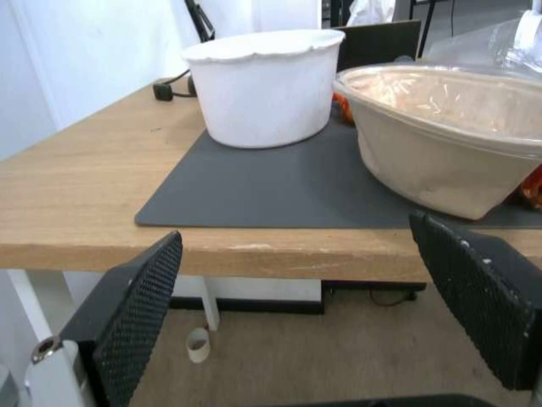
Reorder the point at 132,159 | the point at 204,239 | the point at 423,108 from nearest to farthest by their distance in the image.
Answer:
the point at 204,239 < the point at 423,108 < the point at 132,159

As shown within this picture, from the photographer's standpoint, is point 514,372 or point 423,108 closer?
point 514,372

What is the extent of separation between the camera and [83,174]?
1.180 feet

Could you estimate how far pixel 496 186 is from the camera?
17.6 centimetres

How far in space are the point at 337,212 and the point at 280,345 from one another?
0.895 m

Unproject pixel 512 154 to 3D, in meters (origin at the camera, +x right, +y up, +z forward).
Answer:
(0.132, 0.020, 0.147)

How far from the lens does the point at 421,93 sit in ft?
0.892

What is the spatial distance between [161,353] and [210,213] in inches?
38.30

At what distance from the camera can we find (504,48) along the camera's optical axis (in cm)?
39.0

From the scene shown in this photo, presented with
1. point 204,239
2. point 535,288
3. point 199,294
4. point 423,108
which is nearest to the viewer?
point 535,288

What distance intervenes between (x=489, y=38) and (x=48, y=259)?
61.3 centimetres

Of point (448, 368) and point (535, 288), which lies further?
point (448, 368)

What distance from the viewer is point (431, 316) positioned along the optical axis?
1101mm

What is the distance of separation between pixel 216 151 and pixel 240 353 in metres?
0.811

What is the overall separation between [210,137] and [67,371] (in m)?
0.354

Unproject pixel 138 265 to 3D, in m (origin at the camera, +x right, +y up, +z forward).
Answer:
(-0.043, -0.015, 0.089)

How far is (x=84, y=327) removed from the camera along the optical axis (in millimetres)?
71

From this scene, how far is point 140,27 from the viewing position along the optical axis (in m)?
0.786

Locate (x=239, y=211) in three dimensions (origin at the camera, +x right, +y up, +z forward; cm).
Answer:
(-2.7, -0.4, 24.9)

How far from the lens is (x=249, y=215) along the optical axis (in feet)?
0.795

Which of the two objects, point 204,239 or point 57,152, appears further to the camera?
point 57,152

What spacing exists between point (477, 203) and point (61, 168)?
0.480 metres

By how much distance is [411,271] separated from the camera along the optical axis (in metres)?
0.190
